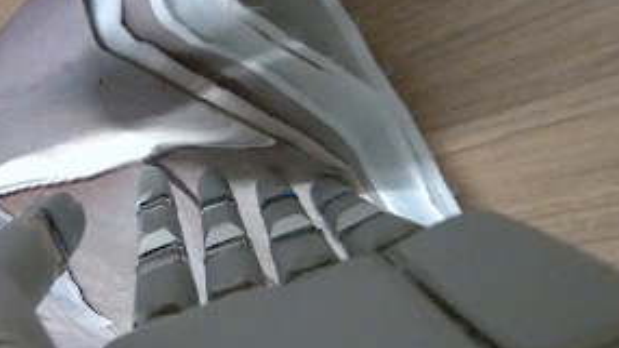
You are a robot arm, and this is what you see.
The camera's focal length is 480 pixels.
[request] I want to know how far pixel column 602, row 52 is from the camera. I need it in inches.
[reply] Depth: 6.1 inches.
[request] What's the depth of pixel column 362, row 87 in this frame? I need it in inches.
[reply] Around 6.1 inches.
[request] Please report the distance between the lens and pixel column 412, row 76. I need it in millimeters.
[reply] It's roughly 168 millimeters from the lens.
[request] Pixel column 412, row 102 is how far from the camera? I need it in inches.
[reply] 6.7 inches or so.
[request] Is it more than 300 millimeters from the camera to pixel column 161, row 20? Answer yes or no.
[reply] no
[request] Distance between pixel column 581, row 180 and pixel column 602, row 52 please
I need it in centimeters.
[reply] Straight line: 4.7 centimeters.
